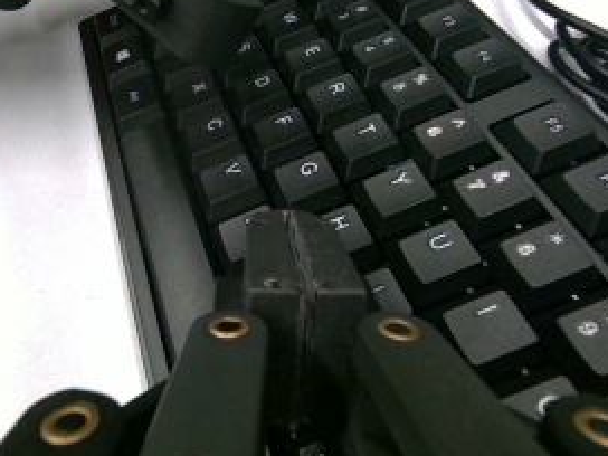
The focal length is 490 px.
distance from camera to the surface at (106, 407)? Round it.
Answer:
about 2 inches
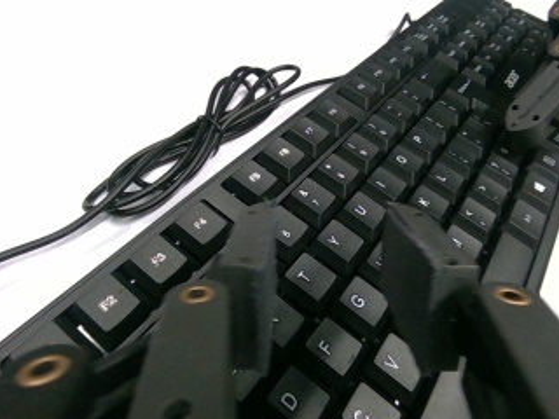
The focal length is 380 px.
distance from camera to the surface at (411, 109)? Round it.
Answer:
about 7 inches
